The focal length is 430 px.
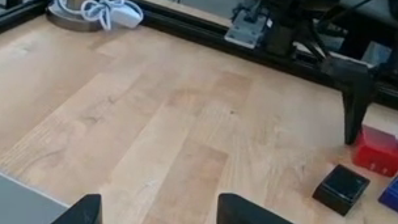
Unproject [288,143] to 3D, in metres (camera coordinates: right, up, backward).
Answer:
(0.101, -0.037, -0.520)

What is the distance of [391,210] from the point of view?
464mm

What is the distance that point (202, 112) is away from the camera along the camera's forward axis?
20.78 inches

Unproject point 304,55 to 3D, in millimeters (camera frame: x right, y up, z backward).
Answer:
(163, 88, -724)

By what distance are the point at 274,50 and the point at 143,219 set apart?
43.7cm

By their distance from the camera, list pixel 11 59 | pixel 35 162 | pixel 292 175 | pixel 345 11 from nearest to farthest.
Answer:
pixel 35 162, pixel 292 175, pixel 11 59, pixel 345 11

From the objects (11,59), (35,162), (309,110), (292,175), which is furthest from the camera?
(309,110)

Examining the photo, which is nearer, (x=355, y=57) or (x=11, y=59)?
(x=11, y=59)

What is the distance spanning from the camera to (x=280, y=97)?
0.626m

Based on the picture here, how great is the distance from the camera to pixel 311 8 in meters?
0.680

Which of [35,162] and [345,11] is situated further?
[345,11]

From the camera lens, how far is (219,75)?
63.3cm

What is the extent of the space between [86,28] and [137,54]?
0.091m

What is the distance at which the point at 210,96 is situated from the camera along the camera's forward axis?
0.568m

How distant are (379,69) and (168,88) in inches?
9.49

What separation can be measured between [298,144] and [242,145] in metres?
0.078

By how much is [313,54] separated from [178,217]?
0.442 meters

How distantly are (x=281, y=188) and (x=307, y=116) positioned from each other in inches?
7.16

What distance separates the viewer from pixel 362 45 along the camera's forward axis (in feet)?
3.174

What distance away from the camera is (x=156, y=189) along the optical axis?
38.3 centimetres

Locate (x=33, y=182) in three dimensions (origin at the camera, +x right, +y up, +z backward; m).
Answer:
(-0.141, -0.061, -0.343)

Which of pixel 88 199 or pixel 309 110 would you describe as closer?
pixel 88 199

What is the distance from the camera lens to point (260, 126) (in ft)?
1.769
